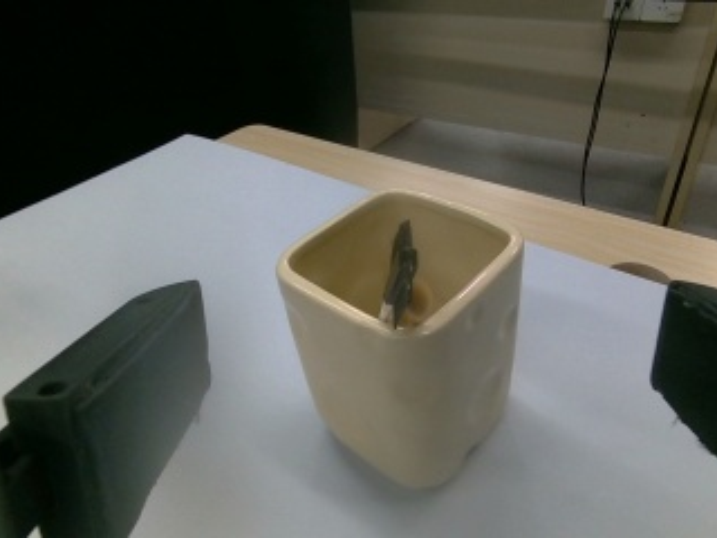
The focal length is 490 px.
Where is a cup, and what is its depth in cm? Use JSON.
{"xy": [408, 384], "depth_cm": 17.5}
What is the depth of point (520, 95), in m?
1.436
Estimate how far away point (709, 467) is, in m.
0.226
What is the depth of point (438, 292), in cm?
25.6
